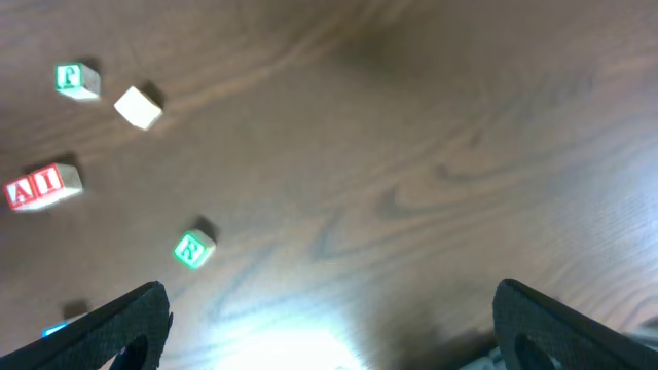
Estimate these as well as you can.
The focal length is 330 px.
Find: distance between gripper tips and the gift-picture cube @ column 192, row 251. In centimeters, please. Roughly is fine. About 30 centimeters.
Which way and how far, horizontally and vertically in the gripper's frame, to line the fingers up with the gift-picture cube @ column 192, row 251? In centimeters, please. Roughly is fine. Left: 14 centimeters, down: 14 centimeters.
